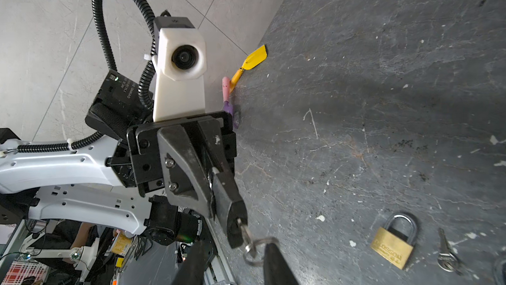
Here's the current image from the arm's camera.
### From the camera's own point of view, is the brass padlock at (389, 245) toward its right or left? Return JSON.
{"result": "right"}

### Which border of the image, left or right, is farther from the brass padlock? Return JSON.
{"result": "left"}

